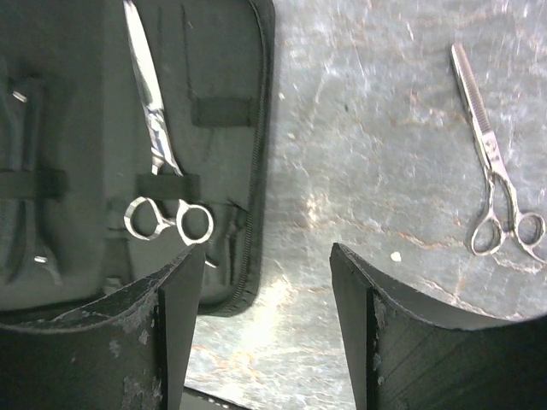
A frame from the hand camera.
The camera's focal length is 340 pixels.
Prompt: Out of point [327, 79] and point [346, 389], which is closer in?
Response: point [327, 79]

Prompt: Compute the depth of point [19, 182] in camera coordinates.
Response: 21.4 cm

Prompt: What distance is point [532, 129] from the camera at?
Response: 22.7 cm

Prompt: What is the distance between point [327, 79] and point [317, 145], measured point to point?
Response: 4.3 cm

